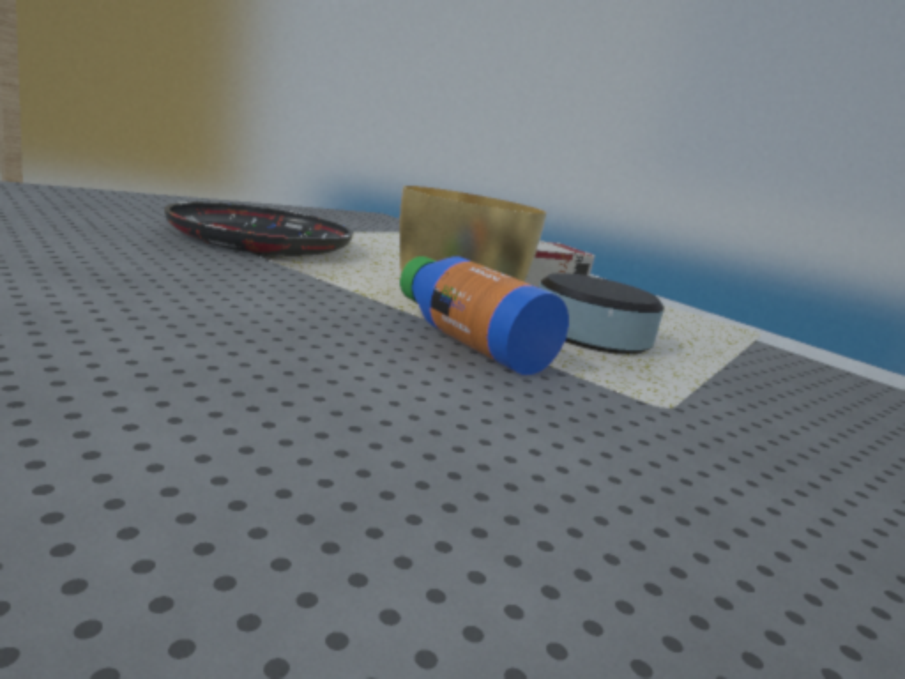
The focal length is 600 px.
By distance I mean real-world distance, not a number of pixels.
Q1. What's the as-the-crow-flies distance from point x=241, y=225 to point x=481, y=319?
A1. 0.34 m

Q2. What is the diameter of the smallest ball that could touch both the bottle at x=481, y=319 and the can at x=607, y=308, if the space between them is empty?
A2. 0.04 m

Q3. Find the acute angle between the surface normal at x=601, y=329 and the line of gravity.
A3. 90 degrees

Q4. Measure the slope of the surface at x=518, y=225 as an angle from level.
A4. 88 degrees

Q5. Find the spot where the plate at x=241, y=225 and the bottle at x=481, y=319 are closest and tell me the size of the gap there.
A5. 0.13 m

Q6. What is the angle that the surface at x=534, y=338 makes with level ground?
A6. 90 degrees

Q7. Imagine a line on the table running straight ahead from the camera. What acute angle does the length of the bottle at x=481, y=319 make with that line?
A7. 41 degrees

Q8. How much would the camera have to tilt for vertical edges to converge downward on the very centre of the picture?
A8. 73 degrees

